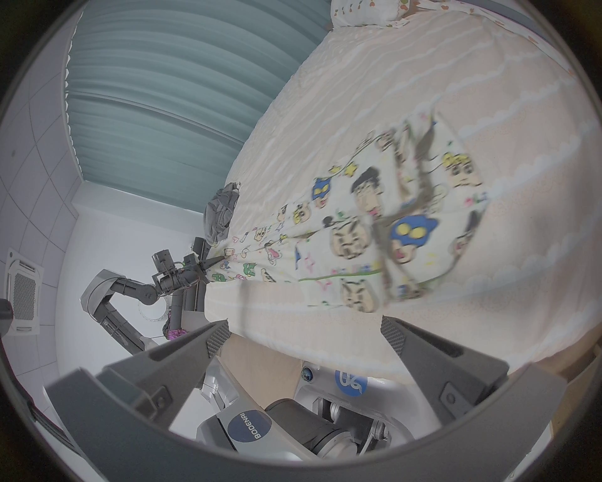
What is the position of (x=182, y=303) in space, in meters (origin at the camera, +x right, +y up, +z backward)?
(-1.810, -0.952, -2.070)

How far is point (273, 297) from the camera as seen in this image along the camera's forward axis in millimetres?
347

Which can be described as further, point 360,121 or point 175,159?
point 175,159

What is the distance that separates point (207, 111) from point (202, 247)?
78.42 inches

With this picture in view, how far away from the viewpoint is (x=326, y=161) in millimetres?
295

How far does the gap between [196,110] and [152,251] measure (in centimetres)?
210.1

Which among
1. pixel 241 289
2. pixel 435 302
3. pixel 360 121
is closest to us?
pixel 435 302

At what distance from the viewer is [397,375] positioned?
0.422 ft

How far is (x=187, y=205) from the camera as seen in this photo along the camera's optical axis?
7.694 ft

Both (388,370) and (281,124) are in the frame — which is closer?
(388,370)

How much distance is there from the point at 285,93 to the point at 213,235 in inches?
36.59

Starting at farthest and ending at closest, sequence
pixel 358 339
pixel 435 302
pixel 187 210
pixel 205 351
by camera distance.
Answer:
pixel 187 210, pixel 358 339, pixel 435 302, pixel 205 351

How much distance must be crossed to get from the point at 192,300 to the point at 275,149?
254.5 centimetres

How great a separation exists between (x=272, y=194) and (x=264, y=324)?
354mm

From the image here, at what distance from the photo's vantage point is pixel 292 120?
1.661 ft

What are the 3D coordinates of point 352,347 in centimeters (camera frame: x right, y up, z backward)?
(6.7, -13.6, -18.1)

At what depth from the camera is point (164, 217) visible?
212.6cm

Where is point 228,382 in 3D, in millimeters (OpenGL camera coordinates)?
(-163, -320, -276)

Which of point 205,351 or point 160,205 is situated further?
point 160,205

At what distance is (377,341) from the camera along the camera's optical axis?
0.157m

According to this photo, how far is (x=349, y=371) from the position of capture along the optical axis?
17.6cm

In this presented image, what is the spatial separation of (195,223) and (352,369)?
9.773 feet

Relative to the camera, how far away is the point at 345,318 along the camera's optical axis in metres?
0.198
